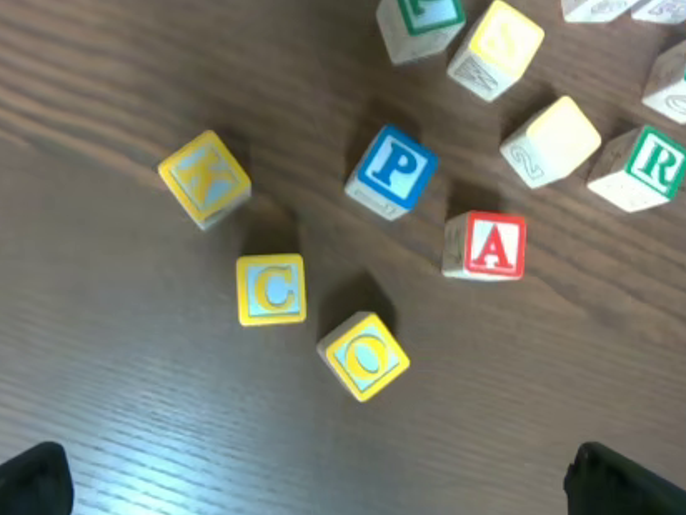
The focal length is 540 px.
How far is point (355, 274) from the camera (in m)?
0.28
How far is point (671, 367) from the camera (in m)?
0.30
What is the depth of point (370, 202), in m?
0.27
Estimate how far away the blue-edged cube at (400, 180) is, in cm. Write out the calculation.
True size ≈ 3.2 cm
Opposite edges: (363, 156), (421, 194)
Size in the image = sqrt((421 - 363)^2 + (194 - 156)^2) = 69 px
Distance from the camera = focal length * true size / size in the image = 540 * 3.2 / 69 = 25.0 cm
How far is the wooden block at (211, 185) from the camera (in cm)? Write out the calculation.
True size ≈ 3.4 cm
Opposite edges: (183, 148), (230, 211)
Size in the image = sqrt((230 - 183)^2 + (211 - 148)^2) = 79 px
Distance from the camera = focal length * true size / size in the image = 540 * 3.4 / 79 = 23.2 cm
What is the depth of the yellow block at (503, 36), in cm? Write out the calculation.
True size ≈ 3.1 cm
Opposite edges: (480, 22), (533, 56)
Size in the image = sqrt((533 - 480)^2 + (56 - 22)^2) = 63 px
Distance from the camera = focal length * true size / size in the image = 540 * 3.1 / 63 = 26.6 cm
